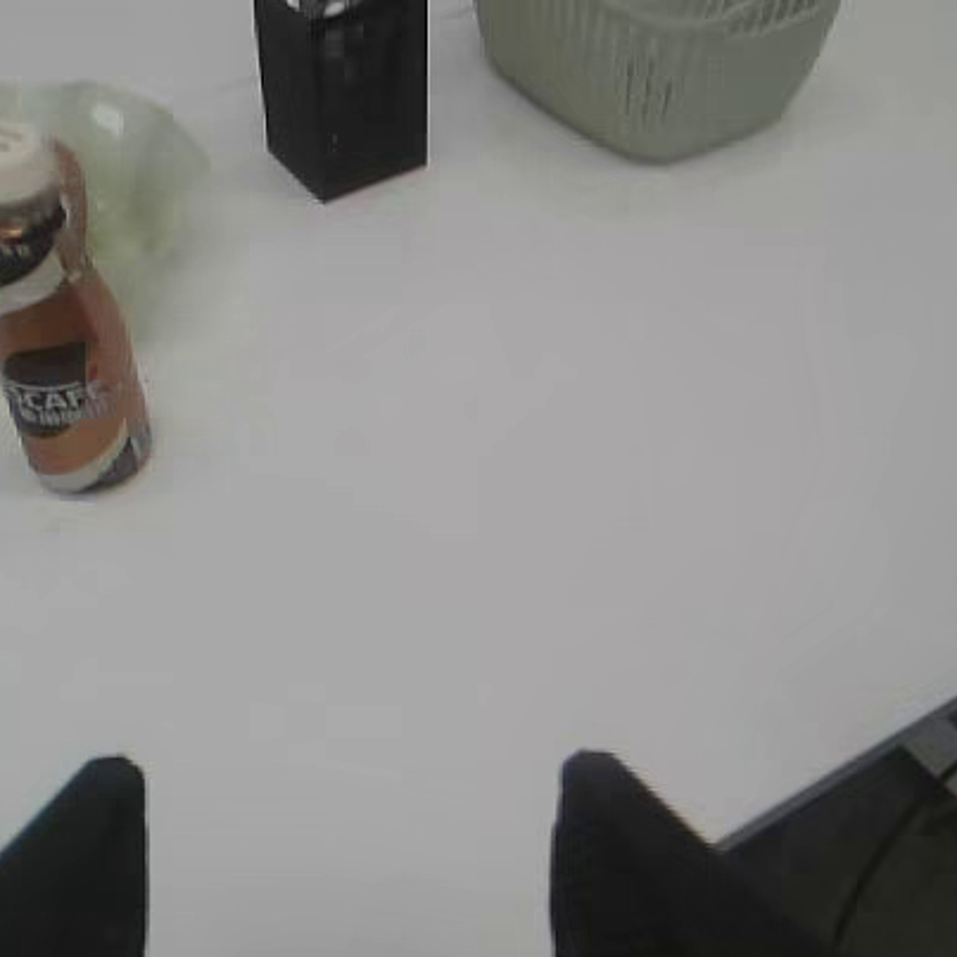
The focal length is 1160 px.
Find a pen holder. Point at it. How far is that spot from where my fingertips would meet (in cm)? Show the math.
Where the fingertips would meet: pixel (348, 838), depth ~ 12.0 cm
Pen holder: pixel (343, 60), depth ~ 62.0 cm
Ahead = object depth - fingertip depth = 62.0 - 12.0 = 50.0 cm
Right of the fingertips ~ 0.7 cm
Down from the fingertips ~ -28.0 cm
Distance = sqrt(ahead**2 + right**2 + down**2) = sqrt(50.0**2 + 0.7**2 + (-28.0)**2) = 57.3 cm
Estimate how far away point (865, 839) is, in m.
1.212
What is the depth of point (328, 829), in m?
0.419
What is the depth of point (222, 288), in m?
0.629
